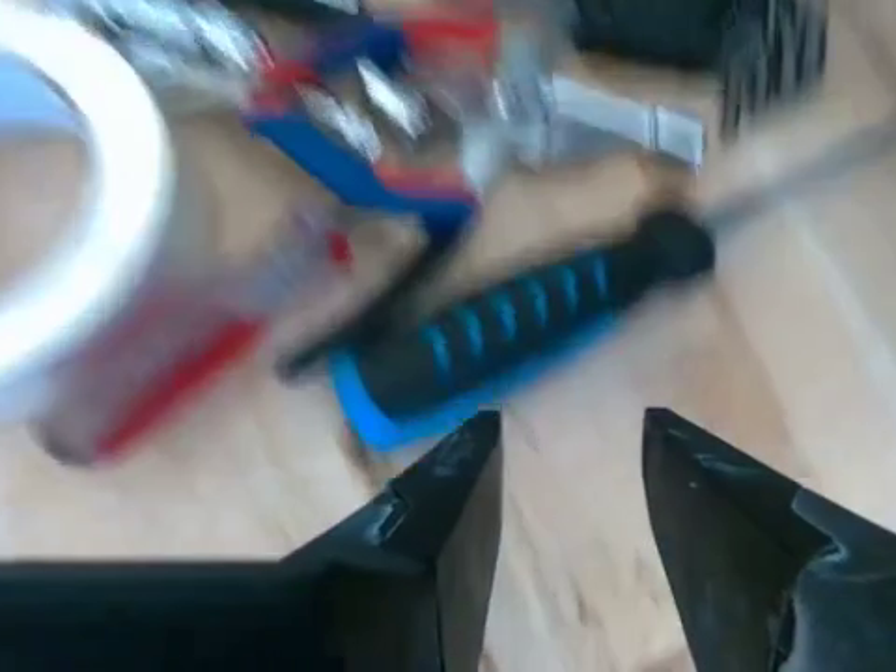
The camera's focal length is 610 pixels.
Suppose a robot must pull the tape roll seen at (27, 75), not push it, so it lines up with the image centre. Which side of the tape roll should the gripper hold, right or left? right
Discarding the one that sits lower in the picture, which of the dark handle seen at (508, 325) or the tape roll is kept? the tape roll
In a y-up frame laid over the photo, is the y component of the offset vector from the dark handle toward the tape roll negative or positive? positive
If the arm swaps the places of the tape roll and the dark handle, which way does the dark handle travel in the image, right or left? left
